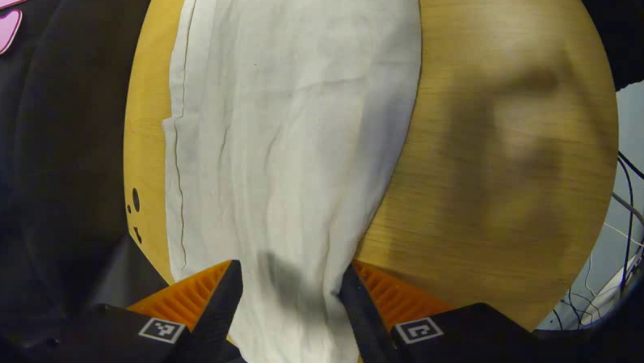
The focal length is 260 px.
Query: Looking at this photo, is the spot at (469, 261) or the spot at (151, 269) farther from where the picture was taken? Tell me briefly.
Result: Probably the spot at (151, 269).
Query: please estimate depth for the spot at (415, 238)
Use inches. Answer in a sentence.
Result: Its depth is about 5.1 inches.
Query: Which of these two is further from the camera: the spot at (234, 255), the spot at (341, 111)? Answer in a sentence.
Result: That's the spot at (234, 255).
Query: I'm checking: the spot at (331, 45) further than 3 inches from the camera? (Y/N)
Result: Y
